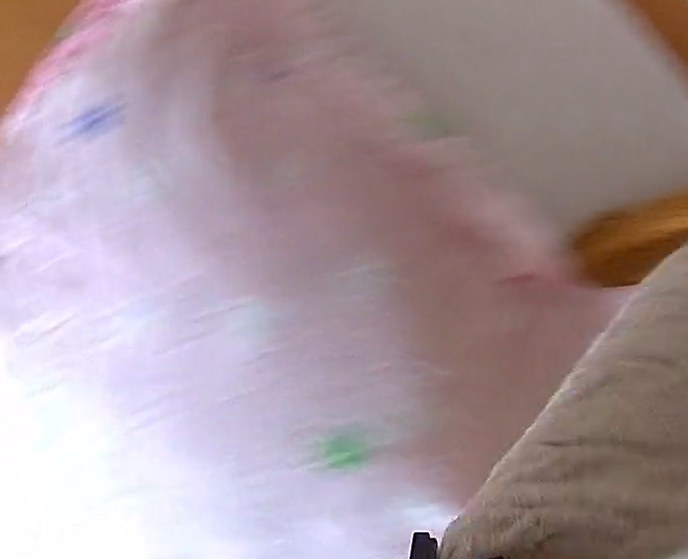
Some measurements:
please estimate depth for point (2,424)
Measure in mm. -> 285 mm.
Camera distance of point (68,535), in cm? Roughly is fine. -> Looks like 28 cm.
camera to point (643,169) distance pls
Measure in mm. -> It's about 372 mm away.
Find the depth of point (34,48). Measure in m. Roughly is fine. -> It's roughly 0.34 m from the lens.
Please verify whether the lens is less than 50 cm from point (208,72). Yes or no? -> Yes.
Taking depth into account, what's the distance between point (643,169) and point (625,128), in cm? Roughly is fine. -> approx 3 cm
